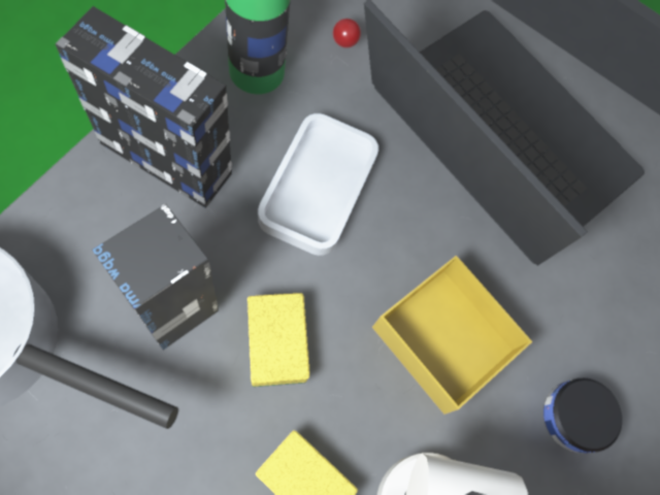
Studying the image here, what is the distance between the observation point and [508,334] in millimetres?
771

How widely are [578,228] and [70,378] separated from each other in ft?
1.683

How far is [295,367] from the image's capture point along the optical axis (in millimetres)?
716

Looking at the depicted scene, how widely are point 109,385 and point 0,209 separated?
96.2 cm

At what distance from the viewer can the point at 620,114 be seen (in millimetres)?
932

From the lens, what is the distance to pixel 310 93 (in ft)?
2.901

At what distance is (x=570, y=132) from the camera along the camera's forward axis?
0.897 meters

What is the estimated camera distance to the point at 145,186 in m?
0.811

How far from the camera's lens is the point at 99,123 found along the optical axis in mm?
758

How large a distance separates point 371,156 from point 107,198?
33.5 centimetres

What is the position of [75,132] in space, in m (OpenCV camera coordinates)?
(-0.584, -0.264, 1.492)

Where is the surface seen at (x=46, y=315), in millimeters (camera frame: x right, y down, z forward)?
(-304, 73, 699)

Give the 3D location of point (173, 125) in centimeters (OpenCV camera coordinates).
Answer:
(-15.5, -12.1, 64.3)

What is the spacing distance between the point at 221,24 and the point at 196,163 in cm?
30.6

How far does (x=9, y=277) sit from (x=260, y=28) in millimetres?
408

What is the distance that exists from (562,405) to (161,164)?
54.6cm

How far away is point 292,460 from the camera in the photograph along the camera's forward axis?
0.682 m

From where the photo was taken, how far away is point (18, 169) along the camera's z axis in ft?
4.743
